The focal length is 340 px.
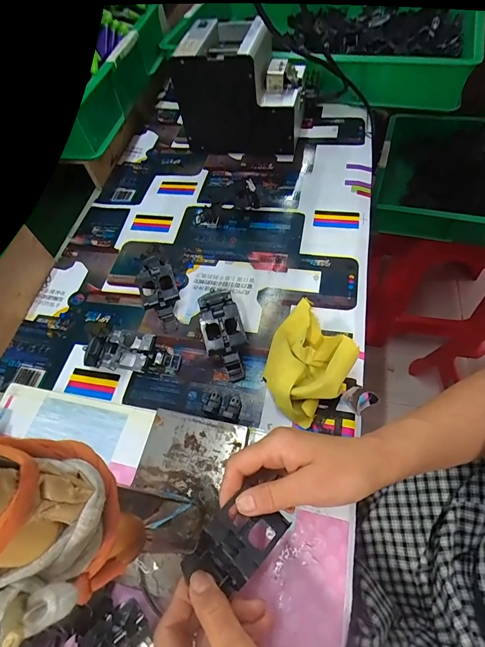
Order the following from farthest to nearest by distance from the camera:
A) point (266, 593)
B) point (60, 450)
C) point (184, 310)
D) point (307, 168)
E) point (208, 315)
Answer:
1. point (307, 168)
2. point (184, 310)
3. point (208, 315)
4. point (266, 593)
5. point (60, 450)

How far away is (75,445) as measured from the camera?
5.67 inches

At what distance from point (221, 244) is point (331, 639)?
43.3cm

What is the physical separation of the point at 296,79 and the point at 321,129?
0.093 m

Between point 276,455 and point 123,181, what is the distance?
1.677 ft

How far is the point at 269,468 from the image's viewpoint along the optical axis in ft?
0.887

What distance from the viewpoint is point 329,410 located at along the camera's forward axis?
0.358 metres

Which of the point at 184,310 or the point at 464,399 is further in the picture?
the point at 184,310

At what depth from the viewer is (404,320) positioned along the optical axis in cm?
104.5

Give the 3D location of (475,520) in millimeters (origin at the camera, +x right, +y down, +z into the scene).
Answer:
(240, 203, 355)

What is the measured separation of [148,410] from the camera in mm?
376

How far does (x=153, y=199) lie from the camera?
0.544 meters

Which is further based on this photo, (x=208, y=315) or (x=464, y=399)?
(x=208, y=315)

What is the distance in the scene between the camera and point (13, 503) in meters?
0.101

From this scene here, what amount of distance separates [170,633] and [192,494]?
10.4cm

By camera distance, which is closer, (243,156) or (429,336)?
(243,156)

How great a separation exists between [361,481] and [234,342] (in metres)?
0.189

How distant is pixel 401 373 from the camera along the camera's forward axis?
1125 millimetres

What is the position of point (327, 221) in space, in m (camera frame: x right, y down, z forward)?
(0.119, -0.144, 0.486)

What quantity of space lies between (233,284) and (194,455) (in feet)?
0.709

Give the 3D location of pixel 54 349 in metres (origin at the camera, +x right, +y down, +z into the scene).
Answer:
(-0.236, 0.033, 0.433)

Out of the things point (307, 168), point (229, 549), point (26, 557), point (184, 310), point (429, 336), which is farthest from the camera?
point (429, 336)

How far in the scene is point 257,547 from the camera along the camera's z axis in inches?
10.01
